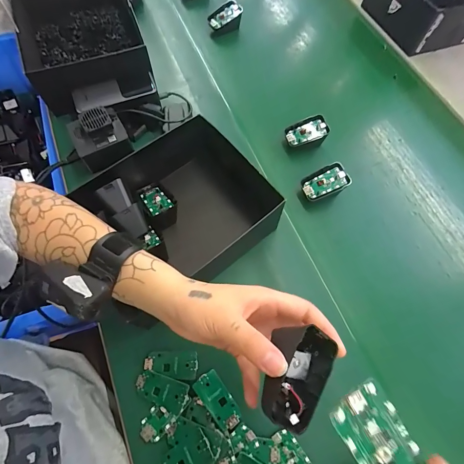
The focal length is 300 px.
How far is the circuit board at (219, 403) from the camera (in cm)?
35.4
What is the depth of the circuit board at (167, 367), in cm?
37.2
